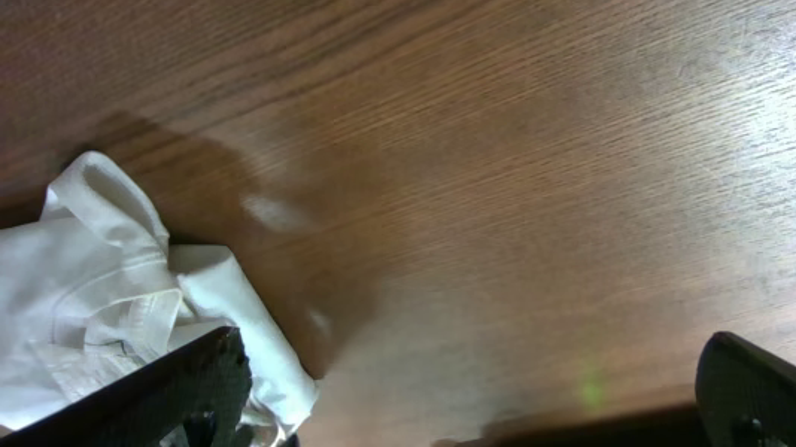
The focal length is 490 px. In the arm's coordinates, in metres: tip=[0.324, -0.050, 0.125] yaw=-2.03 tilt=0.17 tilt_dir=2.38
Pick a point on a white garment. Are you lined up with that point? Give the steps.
White garment: pixel (100, 310)
Spot straight below the gripper: (490, 84)
Gap right in the picture ≈ -0.203 m
Gap up in the picture ≈ -0.118 m
Picture right, in the arm's axes = (cos(yaw), sin(yaw)) = (cos(-2.03), sin(-2.03)) = (-0.443, -0.896)
Picture up, in the arm's axes = (-sin(yaw), cos(yaw)) = (0.896, -0.443)
Move = gap right × picture right + gap up × picture up = -0.203 × (-0.443, -0.896) + (-0.118) × (0.896, -0.443) = (-0.016, 0.234) m
Target = tip + move = (0.324, -0.050) + (-0.016, 0.234) = (0.308, 0.184) m
Distance to move = √((-0.016)² + 0.234²) = 0.235 m
Lined up (within 0.02 m)? 0.235 ≥ 0.02, so no
